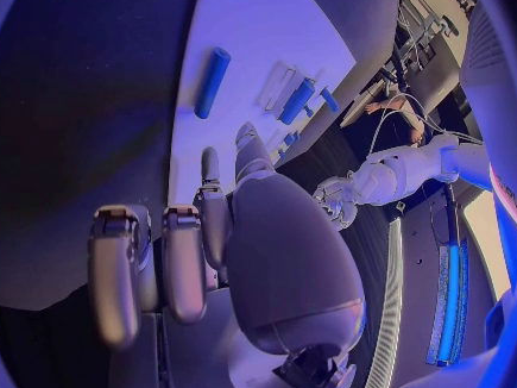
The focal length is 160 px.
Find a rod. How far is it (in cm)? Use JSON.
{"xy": [210, 82], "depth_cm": 10.7}
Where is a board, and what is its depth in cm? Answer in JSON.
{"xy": [248, 26], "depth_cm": 9.9}
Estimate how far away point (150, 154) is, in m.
0.142
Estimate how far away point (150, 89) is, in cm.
9.4
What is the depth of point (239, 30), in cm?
9.8
